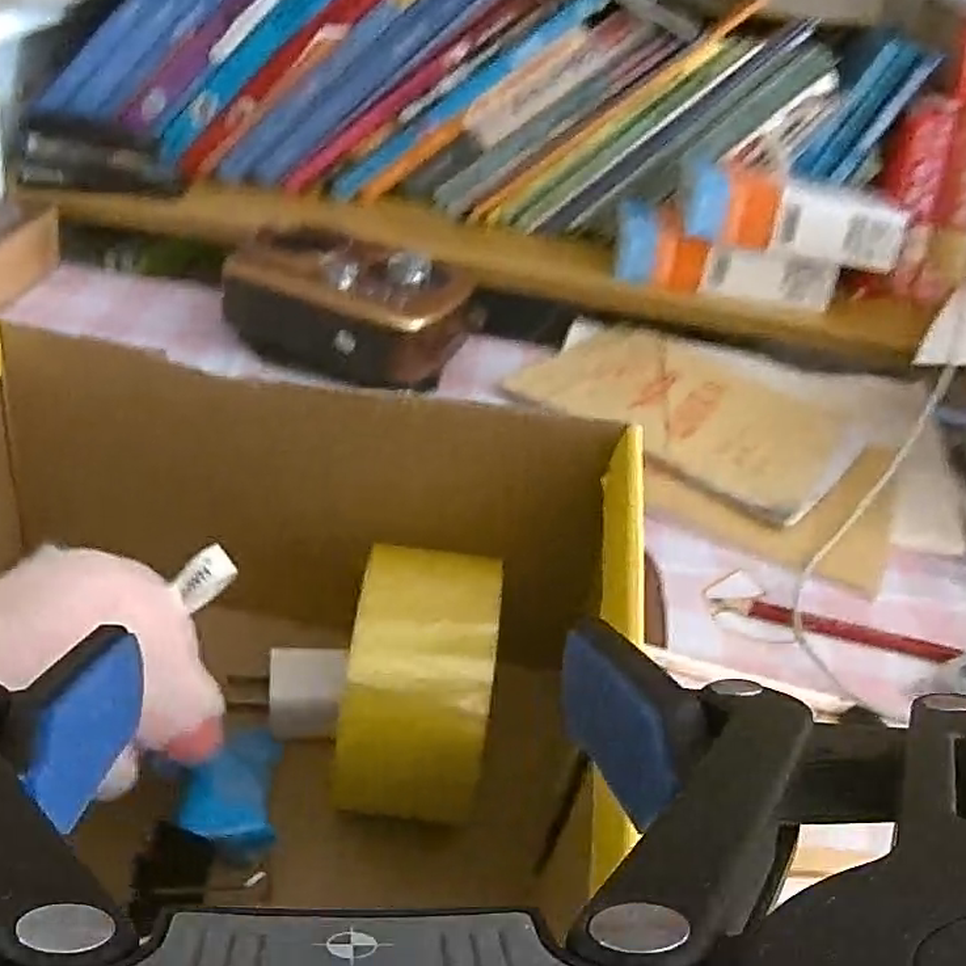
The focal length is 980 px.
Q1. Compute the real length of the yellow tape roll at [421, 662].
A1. roughly 3.3 inches

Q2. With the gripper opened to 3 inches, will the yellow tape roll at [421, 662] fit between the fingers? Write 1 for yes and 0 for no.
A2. 1

